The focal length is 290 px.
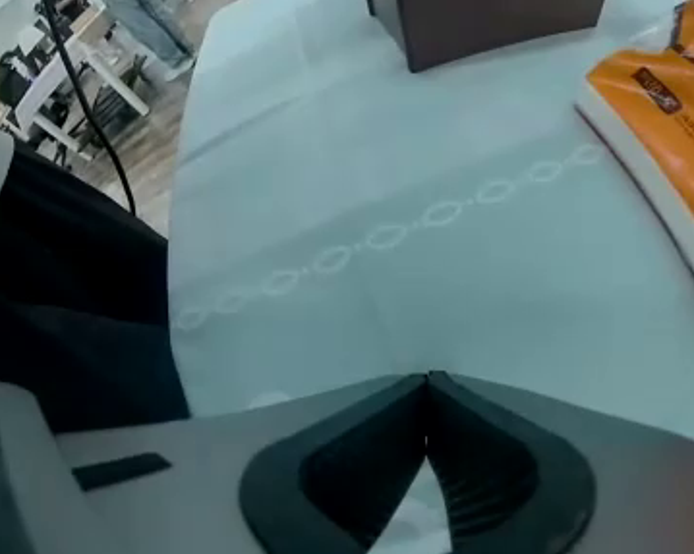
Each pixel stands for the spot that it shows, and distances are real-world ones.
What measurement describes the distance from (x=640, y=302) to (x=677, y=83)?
9.7cm

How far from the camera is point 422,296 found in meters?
0.118

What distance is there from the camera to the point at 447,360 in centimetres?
10.8

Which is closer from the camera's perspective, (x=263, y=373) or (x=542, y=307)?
(x=542, y=307)

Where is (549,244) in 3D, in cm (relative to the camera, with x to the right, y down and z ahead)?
(8.4, -1.2, 10.2)

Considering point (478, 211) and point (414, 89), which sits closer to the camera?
point (478, 211)

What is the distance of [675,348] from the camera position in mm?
71

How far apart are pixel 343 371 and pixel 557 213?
4.53 inches

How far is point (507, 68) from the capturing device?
13.1cm

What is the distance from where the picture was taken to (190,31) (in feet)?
7.286

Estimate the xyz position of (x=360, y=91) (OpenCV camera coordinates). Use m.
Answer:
(0.003, -0.114, 0.162)

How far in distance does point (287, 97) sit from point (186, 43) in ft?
10.180

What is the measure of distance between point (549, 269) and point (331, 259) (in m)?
0.096

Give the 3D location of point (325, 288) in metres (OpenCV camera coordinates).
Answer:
(-0.010, 0.005, 0.135)

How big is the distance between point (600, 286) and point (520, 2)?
0.170 m

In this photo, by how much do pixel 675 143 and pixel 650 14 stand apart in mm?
202

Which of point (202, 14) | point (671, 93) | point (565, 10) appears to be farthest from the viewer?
point (202, 14)

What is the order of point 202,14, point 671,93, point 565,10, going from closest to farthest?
1. point 671,93
2. point 565,10
3. point 202,14

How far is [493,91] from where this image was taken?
0.130 meters

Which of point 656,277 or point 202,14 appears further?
point 202,14

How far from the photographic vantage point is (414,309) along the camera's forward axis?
0.386 feet

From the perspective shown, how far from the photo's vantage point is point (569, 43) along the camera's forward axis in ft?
0.392

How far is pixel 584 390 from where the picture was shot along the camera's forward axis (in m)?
0.085
